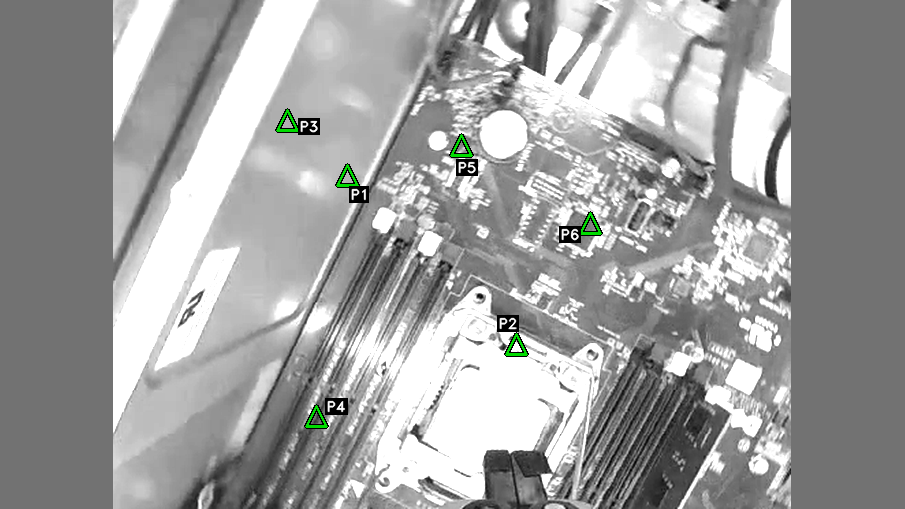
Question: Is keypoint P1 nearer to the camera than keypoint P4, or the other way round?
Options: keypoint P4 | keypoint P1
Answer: keypoint P1

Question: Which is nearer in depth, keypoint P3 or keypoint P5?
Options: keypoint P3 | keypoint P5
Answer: keypoint P3

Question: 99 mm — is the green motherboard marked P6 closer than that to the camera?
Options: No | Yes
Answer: No

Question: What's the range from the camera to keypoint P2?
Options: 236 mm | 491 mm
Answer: 236 mm

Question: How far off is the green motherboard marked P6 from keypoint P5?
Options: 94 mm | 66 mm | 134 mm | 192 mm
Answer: 66 mm

